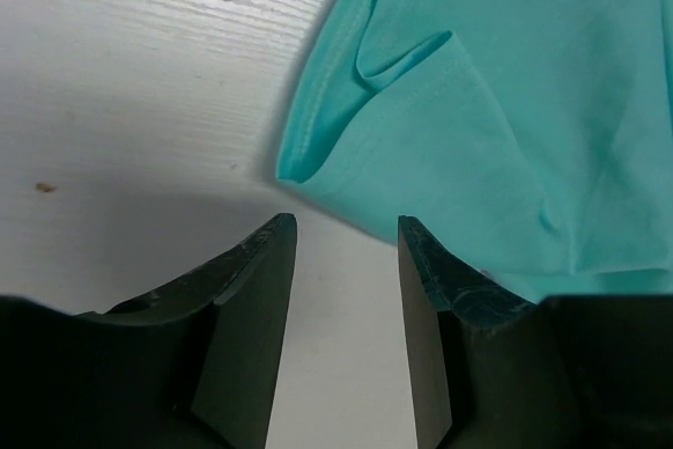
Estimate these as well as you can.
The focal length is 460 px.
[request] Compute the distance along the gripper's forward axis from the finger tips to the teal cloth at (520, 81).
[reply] 11.7 cm in the pointing direction.
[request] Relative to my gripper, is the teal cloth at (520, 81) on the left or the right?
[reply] Should be right.
